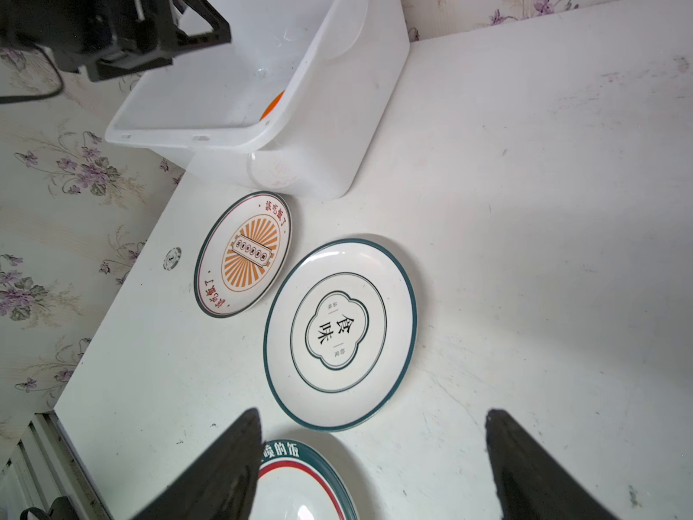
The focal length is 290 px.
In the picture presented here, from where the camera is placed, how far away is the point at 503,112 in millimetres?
309

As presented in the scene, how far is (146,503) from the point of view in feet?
1.20

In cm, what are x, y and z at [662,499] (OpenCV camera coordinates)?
(18.9, 13.4, 15.8)

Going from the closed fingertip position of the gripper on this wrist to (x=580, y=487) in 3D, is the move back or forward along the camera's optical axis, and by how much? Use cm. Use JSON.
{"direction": "back", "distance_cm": 3.5}

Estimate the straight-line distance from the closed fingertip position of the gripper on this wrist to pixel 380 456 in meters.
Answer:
0.19

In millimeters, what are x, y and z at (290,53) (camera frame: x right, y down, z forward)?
(-103, -364, 558)

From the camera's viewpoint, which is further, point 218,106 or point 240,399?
point 218,106

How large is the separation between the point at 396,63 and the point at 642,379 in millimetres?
411

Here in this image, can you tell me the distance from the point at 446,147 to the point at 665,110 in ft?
0.62

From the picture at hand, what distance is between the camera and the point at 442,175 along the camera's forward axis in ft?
1.05

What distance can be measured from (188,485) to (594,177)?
327mm

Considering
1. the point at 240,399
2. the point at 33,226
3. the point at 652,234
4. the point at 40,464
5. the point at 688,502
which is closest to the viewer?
the point at 688,502

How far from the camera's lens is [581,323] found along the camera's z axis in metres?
0.21

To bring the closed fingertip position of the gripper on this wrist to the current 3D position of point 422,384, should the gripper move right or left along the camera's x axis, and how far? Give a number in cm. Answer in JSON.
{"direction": "right", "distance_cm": 6.0}

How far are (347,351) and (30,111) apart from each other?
643mm

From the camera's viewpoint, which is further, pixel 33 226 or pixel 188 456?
pixel 33 226

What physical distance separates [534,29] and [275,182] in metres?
0.36

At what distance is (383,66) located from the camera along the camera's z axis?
0.36m

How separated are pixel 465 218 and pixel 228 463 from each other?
27.4 centimetres

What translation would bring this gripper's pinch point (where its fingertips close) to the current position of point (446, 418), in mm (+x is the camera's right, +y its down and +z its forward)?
(76, 72, 139)

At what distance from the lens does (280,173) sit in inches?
13.90

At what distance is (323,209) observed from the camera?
396 millimetres

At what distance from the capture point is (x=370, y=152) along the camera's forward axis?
38.9 cm

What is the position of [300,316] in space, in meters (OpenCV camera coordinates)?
(-0.051, 0.060, 0.342)

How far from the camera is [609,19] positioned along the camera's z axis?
11.26 inches

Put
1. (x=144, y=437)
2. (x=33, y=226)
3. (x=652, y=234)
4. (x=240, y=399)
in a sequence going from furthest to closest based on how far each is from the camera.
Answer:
(x=33, y=226)
(x=144, y=437)
(x=240, y=399)
(x=652, y=234)
